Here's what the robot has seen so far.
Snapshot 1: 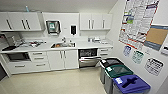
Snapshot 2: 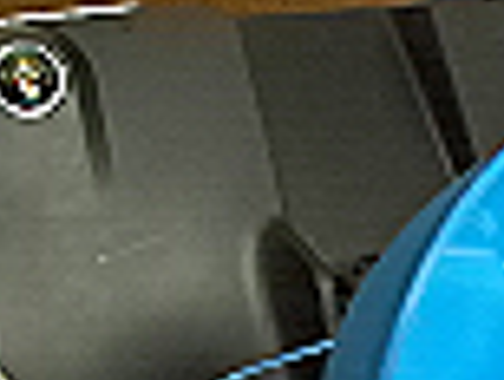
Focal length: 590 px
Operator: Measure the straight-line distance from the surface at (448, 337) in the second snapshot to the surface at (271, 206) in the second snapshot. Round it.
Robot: 0.27 metres
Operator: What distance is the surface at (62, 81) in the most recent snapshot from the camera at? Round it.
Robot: 0.42 metres
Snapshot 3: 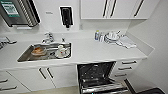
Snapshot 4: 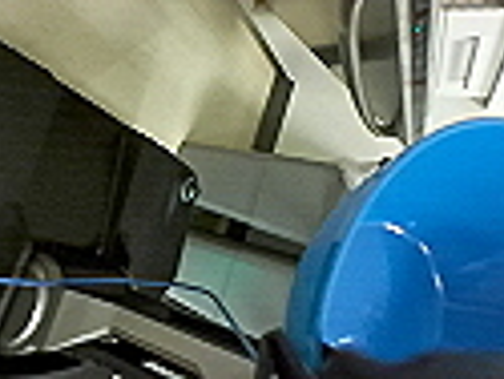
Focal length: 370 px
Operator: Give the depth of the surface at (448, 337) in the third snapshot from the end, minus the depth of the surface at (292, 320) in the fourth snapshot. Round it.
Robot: 0.04 metres
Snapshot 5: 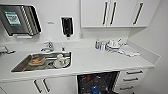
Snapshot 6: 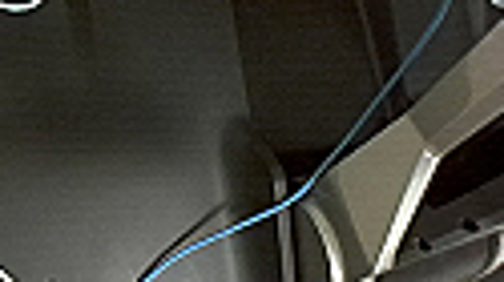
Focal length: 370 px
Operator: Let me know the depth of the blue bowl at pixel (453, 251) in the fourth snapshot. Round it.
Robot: 0.21 metres
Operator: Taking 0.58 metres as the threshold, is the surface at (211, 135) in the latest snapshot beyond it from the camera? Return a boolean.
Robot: False
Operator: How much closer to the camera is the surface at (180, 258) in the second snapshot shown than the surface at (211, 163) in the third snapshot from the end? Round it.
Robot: 0.72 metres
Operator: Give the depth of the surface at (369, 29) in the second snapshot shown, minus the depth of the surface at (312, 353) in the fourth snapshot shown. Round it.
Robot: 0.46 metres
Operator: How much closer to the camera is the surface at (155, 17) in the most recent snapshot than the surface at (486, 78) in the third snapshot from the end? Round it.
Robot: 0.84 metres
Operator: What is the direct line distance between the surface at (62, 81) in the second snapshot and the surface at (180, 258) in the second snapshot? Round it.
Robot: 0.15 metres
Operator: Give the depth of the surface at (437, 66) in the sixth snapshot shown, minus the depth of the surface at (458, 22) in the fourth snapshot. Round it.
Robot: -0.54 metres
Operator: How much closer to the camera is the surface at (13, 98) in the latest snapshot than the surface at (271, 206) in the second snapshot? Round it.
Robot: 0.18 metres
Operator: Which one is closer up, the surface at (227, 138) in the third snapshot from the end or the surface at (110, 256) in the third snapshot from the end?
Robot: The surface at (110, 256) in the third snapshot from the end
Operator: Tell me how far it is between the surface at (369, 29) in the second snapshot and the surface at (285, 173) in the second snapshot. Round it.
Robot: 0.19 metres
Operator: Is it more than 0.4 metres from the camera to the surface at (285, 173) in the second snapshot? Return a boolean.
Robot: True
